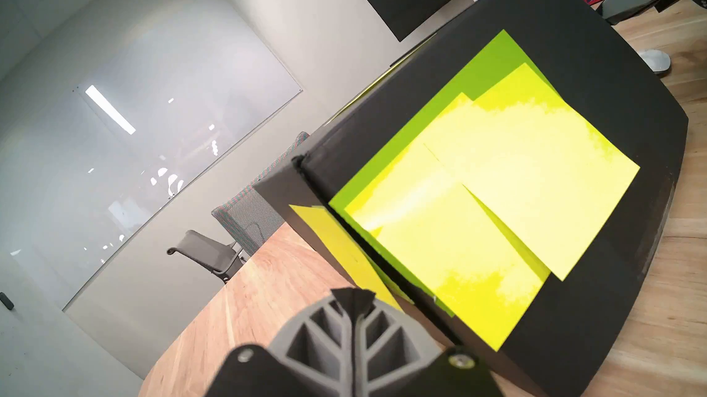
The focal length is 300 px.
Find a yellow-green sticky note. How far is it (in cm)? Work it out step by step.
Pixel: (531, 158)
Edges: (473, 102), (602, 225)
Size in the image = sqrt((602 - 473)^2 + (225 - 102)^2) = 178 px
Physical size ≈ 7.5 cm
Depth = focal length * physical size / size in the image = 300 * 7.5 / 178 = 12.6 cm
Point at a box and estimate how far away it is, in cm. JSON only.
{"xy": [564, 335], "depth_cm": 11.1}
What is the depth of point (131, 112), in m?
2.176
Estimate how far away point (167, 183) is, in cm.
231.4
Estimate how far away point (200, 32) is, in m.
2.373
